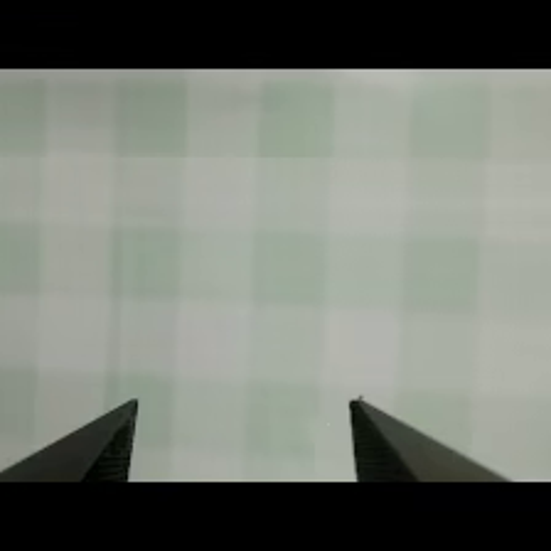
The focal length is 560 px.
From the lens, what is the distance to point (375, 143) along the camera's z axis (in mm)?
306

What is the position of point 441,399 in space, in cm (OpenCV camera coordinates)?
(11.1, 5.1, 31.0)

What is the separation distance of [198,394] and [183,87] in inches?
6.82

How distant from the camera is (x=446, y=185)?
30.4 centimetres

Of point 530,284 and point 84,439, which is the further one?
point 530,284

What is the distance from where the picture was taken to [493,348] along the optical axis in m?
0.306

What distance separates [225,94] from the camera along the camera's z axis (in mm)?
312

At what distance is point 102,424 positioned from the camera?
0.168 meters

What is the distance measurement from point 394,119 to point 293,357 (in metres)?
0.141

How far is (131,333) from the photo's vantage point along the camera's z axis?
1.063ft

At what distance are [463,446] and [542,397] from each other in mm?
49

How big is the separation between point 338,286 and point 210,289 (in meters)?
0.071

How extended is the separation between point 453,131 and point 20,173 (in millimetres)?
242

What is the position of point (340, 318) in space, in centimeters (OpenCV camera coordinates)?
(5.6, 0.7, 31.3)

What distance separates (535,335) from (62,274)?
0.264 metres

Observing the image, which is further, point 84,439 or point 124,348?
point 124,348

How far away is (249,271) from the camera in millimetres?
315

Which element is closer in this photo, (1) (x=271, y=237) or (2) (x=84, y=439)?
(2) (x=84, y=439)

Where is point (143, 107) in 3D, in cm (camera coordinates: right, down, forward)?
(-5.3, -11.2, 31.6)

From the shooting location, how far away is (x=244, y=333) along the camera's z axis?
318mm

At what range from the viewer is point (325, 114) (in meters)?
0.308
